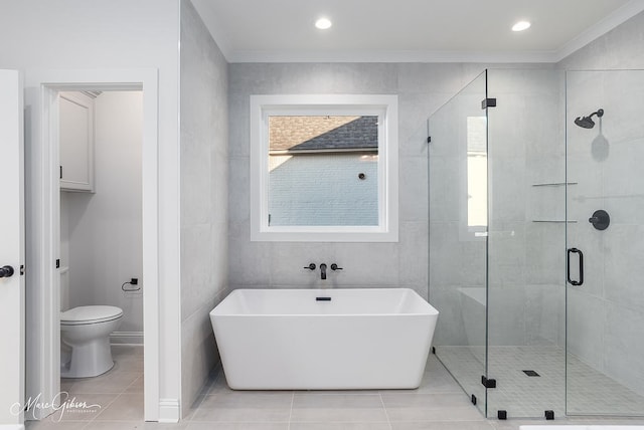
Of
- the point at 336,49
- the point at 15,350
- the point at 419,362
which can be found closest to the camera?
the point at 15,350

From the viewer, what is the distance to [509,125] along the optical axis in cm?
233

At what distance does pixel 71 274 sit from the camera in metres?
3.48

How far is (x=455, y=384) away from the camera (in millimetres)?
2697

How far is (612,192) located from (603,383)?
1209 mm

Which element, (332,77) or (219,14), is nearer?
(219,14)

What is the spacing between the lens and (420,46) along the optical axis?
3.21 metres

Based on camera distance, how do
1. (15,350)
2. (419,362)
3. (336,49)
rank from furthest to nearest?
(336,49) → (419,362) → (15,350)

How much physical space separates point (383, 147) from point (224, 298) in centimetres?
190

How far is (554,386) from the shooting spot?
7.70 feet

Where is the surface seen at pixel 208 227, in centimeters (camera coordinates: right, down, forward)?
(-81, 9, 275)

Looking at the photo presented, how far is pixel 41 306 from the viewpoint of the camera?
2207 mm

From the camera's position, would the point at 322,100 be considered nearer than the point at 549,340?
No

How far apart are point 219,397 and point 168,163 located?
154cm

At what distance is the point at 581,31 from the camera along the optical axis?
295cm

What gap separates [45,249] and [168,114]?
107 centimetres

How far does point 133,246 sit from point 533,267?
3.23 meters

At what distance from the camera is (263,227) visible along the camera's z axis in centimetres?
344

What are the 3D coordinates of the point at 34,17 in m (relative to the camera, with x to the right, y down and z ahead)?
(-1.66, -1.14, 2.21)

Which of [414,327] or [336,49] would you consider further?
[336,49]

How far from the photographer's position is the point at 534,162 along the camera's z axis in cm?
239

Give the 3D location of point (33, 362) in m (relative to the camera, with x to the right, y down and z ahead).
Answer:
(-1.66, 0.85, 2.21)

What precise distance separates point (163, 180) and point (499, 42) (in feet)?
9.27
